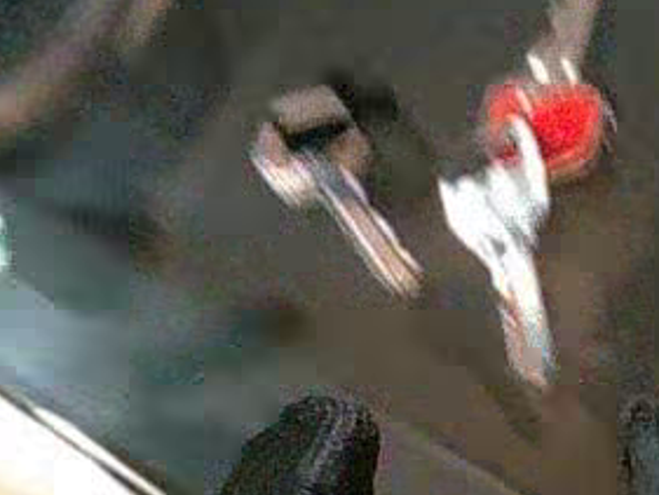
whether the point at <589, 73> is farther from the viewer than the point at <141, 15>
(Y/N)
N
whether the point at <467, 399> is farther from the viewer than the point at <22, 73>
(Y/N)
N
camera to the point at <641, 343> distance pls
Round it.
15 centimeters
From this vantage point, how far off is the point at <566, 423>? Round it.
15 centimeters
Checking: how far is the point at <390, 294> from my camera right now? Round it.
17 centimeters
